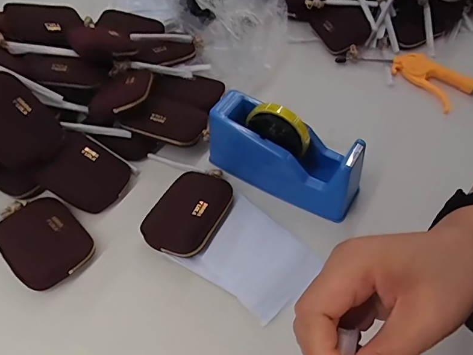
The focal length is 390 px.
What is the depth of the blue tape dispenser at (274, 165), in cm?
50.3
